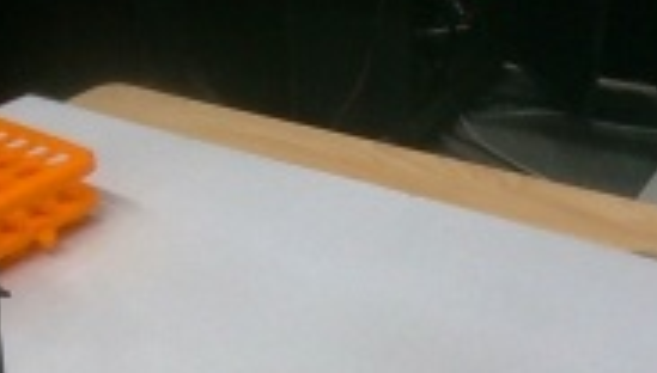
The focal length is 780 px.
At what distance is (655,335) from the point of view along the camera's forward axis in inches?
15.21

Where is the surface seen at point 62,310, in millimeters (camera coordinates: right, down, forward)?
(-148, 69, 423)

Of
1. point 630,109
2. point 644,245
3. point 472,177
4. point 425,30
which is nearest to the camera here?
point 644,245

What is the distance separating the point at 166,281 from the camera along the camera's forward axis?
0.445m

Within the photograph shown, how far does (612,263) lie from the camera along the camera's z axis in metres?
0.441

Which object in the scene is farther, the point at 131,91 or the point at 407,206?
the point at 131,91

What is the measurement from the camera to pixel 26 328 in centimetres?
41.1

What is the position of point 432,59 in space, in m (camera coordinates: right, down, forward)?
(0.251, -0.308, 1.935)

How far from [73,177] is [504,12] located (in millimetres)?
1892

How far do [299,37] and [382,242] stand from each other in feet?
4.222

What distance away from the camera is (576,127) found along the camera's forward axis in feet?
6.632

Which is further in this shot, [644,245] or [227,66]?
[227,66]

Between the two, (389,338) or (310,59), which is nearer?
(389,338)

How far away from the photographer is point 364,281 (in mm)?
437

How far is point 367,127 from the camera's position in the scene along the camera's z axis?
1.785 m

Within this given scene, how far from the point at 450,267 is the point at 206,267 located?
0.142m

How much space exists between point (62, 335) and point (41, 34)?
4.081 ft

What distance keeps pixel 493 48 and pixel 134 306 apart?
1.950 m

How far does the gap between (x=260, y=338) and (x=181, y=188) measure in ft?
0.588

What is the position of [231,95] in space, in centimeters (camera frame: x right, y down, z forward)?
(-22.7, -21.1, 182.3)

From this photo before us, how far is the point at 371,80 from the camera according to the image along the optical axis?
5.683 ft

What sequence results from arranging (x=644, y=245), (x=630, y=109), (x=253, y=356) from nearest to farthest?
1. (x=253, y=356)
2. (x=644, y=245)
3. (x=630, y=109)

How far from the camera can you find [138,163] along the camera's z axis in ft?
1.901
